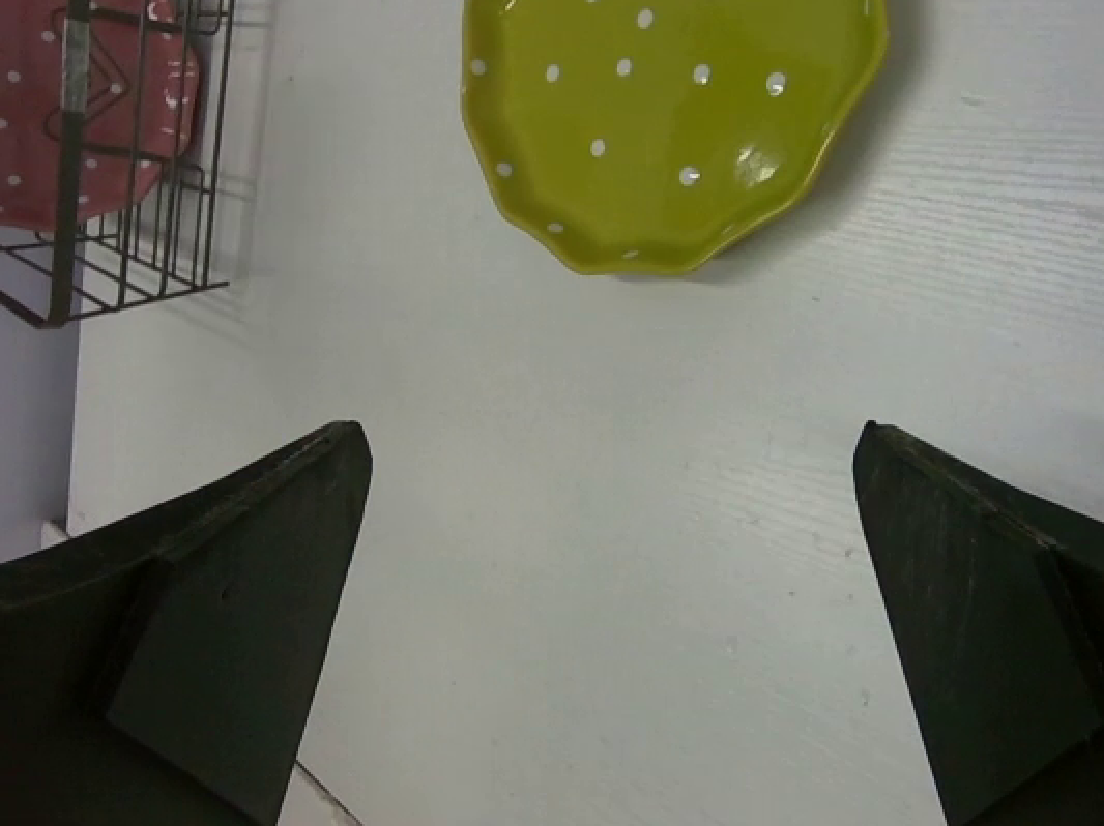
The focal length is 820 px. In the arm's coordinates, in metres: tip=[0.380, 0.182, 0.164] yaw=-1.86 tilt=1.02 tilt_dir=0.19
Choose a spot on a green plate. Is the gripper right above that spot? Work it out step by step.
Green plate: at (680, 34)
Going straight down, the gripper lands at: (892, 388)
Error right in the picture ≈ -0.077 m
Error up in the picture ≈ 0.134 m
Picture right, in the arm's axes = (cos(yaw), sin(yaw)) = (cos(-1.86), sin(-1.86)) = (-0.285, -0.958)
Picture up, in the arm's axes = (-sin(yaw), cos(yaw)) = (0.958, -0.285)
Move = error right * picture right + error up * picture up = -0.077 * (-0.285, -0.958) + 0.134 * (0.958, -0.285) = (0.150, 0.036) m
Goal = tip + move = (0.380, 0.182) + (0.150, 0.036) = (0.530, 0.218) m
Length of the move = sqrt(0.150^2 + 0.036^2) = 0.154 m
Lined up (within 0.02 m)? 0.154 >= 0.02, so no
